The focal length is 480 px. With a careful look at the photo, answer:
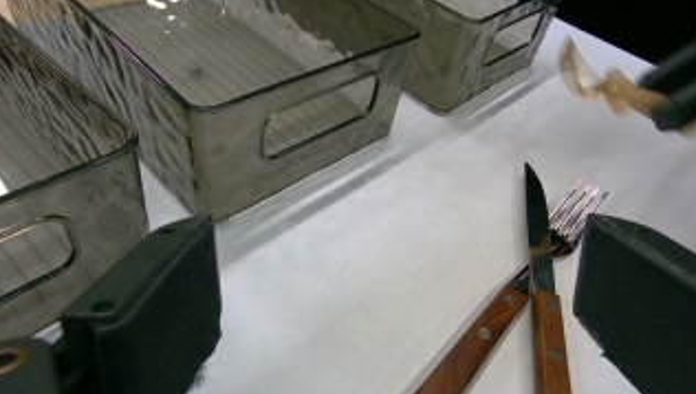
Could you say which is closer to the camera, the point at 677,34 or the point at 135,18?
the point at 135,18

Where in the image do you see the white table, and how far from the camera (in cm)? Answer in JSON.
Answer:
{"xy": [335, 274], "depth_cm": 24.7}

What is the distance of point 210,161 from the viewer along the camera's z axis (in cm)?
22.4

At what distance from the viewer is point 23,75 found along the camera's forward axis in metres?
0.245

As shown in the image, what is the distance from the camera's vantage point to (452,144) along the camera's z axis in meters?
0.340

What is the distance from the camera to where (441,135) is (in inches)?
13.65

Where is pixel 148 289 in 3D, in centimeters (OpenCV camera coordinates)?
(-2.9, 1.4, 7.0)

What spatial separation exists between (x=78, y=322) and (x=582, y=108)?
0.427m

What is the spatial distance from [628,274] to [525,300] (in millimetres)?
173

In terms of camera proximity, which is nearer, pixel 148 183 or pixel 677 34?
pixel 148 183

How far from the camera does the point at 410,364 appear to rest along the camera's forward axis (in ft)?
0.712

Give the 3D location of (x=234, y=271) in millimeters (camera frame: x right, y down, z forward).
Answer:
(-56, 37, 238)

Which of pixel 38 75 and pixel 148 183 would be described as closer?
pixel 38 75

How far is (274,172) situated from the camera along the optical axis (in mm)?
263

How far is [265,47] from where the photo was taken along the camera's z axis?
15.33 inches

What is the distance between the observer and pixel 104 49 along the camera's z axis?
0.246 meters

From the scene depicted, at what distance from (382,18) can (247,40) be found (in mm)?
139

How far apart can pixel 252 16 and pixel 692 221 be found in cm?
36.7
